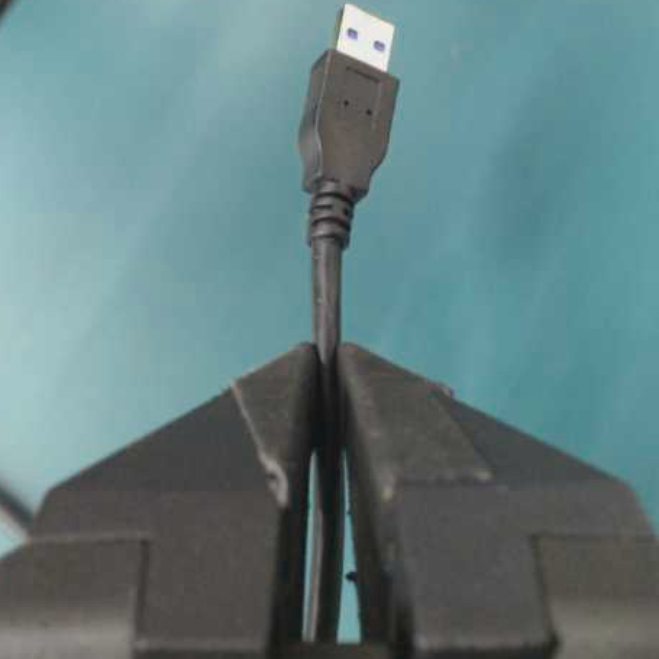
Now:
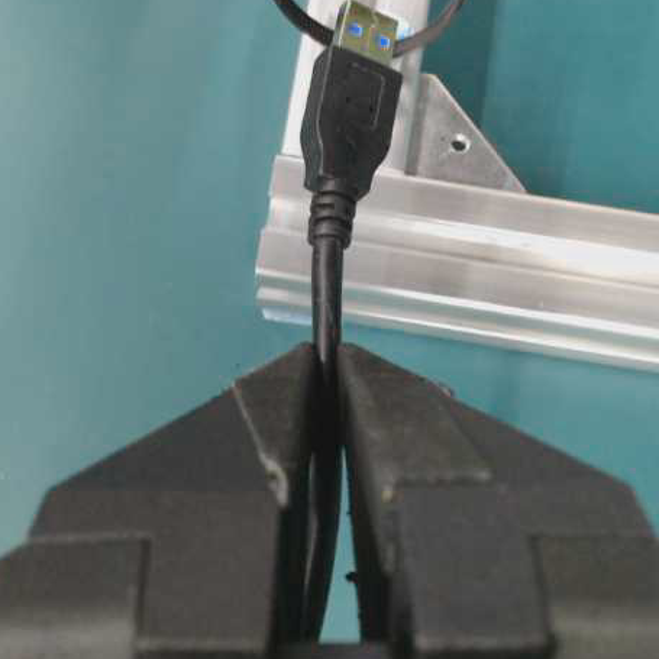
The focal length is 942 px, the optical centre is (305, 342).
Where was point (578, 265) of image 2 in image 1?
out of view
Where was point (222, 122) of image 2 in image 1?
out of view
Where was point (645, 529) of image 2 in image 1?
on the gripper
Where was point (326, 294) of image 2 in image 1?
moved
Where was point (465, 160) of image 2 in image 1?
out of view
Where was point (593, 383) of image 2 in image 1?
out of view
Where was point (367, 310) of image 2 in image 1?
out of view
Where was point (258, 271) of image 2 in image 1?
out of view
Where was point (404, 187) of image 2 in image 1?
out of view
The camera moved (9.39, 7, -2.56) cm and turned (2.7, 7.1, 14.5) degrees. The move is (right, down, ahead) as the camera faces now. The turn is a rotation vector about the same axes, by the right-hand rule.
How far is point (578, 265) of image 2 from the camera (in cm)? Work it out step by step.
In image 1: out of view, so can't triangulate
Depth by eye ~ 21.9 cm
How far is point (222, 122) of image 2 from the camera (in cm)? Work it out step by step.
In image 1: out of view, so can't triangulate
Depth by eye ~ 25.8 cm
